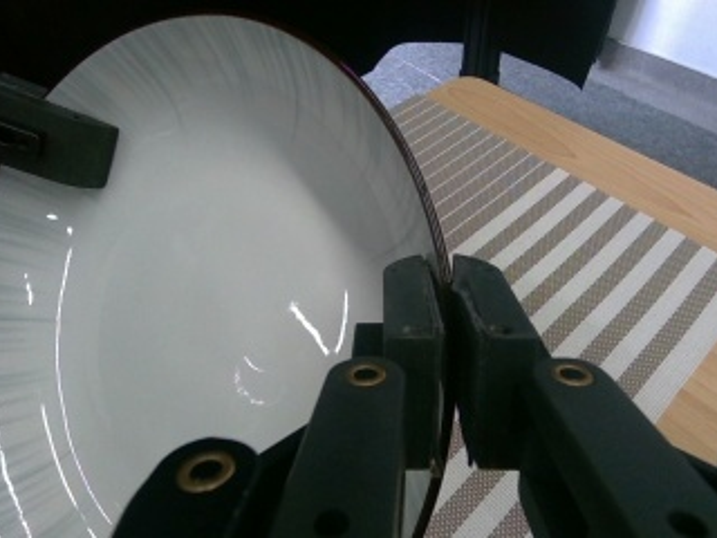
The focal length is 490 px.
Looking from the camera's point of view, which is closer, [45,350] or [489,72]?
[45,350]

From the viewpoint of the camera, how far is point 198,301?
165 mm

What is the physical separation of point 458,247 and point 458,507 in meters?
0.16

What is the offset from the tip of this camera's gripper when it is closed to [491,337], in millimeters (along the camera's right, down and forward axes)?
(3, 4, -41)

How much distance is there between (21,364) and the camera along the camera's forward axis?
17.2cm

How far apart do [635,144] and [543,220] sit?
124.8cm

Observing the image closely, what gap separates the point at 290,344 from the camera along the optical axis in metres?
0.14

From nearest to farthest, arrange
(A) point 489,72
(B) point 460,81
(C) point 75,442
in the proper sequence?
(C) point 75,442 → (B) point 460,81 → (A) point 489,72

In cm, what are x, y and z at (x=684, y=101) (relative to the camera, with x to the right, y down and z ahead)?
(100.0, -51.3, 141.3)

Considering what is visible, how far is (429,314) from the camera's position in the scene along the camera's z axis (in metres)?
0.08

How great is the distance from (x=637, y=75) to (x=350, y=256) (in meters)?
1.77

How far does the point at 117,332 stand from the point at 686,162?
150.5cm

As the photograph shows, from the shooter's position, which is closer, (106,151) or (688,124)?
(106,151)

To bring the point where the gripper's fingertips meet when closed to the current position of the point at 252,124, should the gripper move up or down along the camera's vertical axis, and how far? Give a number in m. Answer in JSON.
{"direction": "up", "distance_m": 0.047}

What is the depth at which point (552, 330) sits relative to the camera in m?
0.27

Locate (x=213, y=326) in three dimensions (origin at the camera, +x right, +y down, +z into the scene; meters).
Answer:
(-0.046, 0.018, 0.160)

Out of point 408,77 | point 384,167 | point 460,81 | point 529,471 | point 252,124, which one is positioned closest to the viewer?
point 529,471

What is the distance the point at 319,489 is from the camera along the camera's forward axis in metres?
0.05

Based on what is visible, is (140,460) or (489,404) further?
(140,460)

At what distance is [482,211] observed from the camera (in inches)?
13.24

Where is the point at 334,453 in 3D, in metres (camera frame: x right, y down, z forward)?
(-0.002, 0.020, 0.053)

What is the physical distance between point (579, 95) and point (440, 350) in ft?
5.55

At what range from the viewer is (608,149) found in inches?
14.51

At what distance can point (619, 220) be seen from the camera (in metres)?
0.32

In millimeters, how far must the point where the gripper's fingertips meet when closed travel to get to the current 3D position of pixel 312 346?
39

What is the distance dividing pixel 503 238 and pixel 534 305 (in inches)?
2.19

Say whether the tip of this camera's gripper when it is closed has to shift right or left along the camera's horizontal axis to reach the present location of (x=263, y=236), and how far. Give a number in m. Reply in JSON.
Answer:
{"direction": "left", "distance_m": 0.045}
